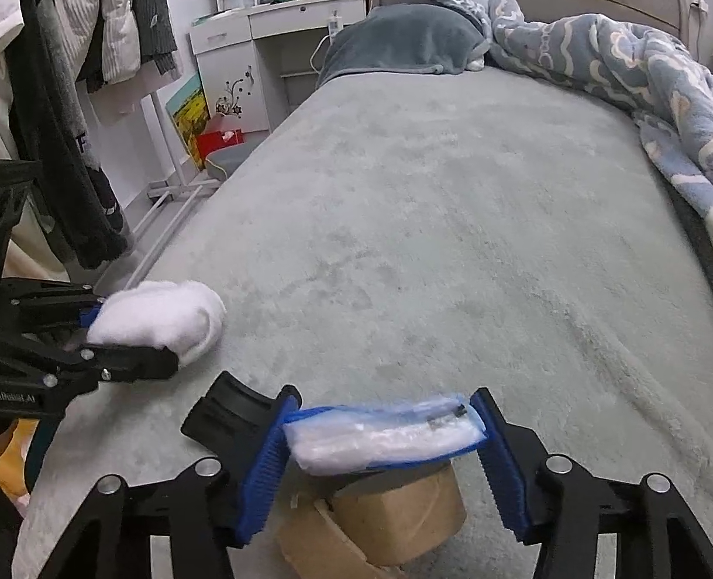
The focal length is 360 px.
**Please report the distance between the lens and the point at (359, 239). A rough figure will do.**
10 inches

**What's the distance from my viewpoint to the black plastic bracket seen at (232, 417)? A rough figure will do.**
6 inches

**Calculate the distance from the brown cardboard box seen at (402, 516) to the black plastic bracket seen at (232, 417). A rough figure will do.**
4 inches

**depth of the point at (321, 467)
A rough figure will do.**
3 inches

**Can you see whether the clothes rack seen at (162, 130) or the brown cardboard box seen at (402, 516) is farther from the camera?**
The clothes rack

**Compute the depth of the white dresser seen at (267, 42) in camera coordinates. A rough figure will do.**
51 inches

**Quick one: the point at (127, 159) nearer the lens than the point at (240, 366)?**
No

**camera distance: the point at (133, 419) less than the point at (133, 550)?**
No

